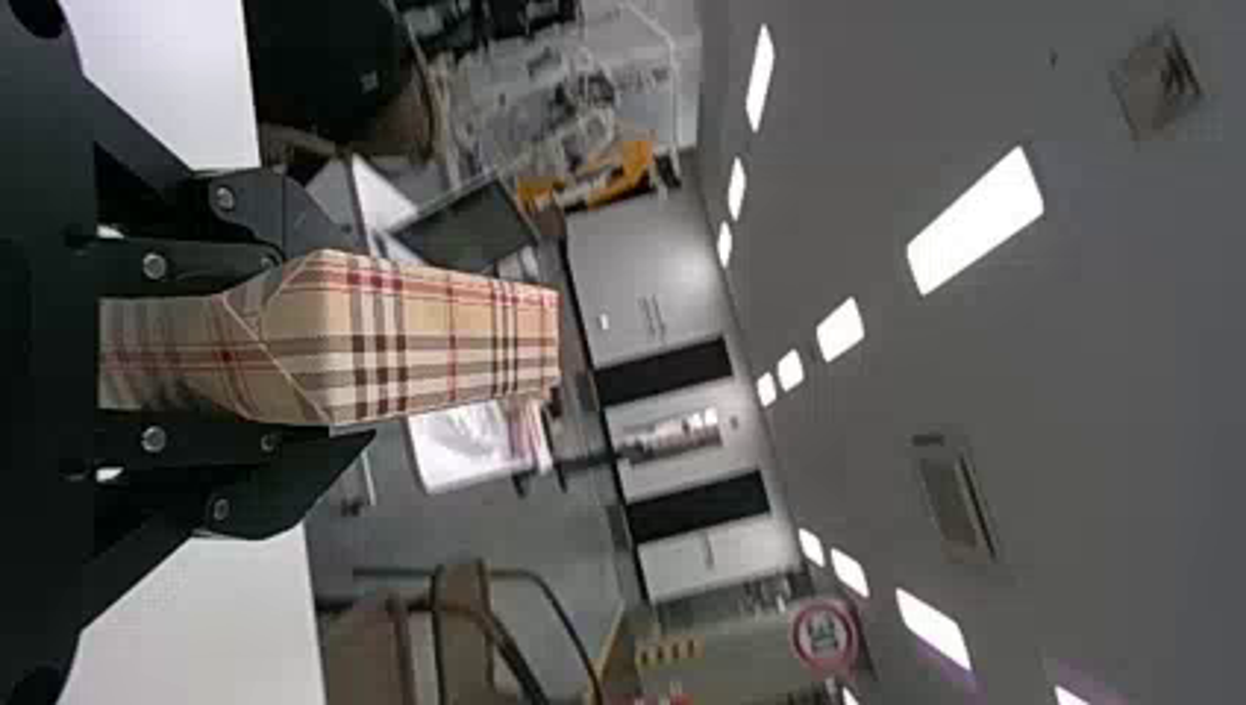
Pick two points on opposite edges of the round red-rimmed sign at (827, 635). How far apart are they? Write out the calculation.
Physical size ~ 44.0 cm
Endpoints: (791, 635), (856, 635)
Size in the image = 856 - 791 = 65 px
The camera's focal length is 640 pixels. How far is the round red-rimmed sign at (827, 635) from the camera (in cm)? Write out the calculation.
Depth = focal length * physical size / size in the image = 640 * 44.0 / 65 = 433.2 cm
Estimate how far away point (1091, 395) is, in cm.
242.9
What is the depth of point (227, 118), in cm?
54.5
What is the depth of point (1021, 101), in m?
2.406
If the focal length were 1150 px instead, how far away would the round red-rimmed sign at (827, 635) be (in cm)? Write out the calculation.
Depth = focal length * physical size / size in the image = 1150 * 44.0 / 65 = 778.5 cm
